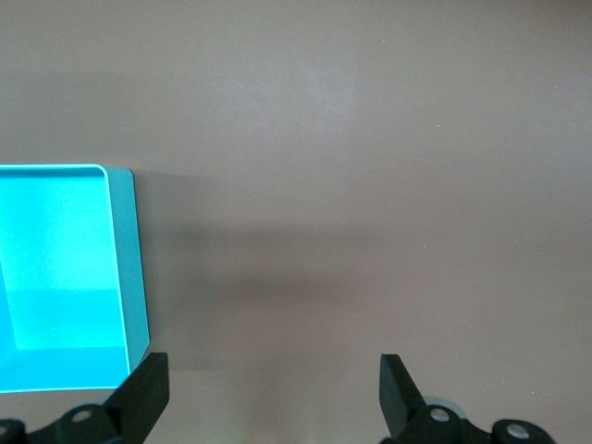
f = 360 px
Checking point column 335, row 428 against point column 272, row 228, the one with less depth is point column 272, row 228.
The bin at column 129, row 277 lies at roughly 53.1 cm from the camera.
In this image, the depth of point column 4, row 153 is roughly 53.7 cm.
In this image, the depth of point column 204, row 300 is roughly 60.5 cm.
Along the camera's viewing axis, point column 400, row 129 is 55.0 cm out.
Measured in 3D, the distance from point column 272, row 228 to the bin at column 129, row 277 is 22.6 cm.
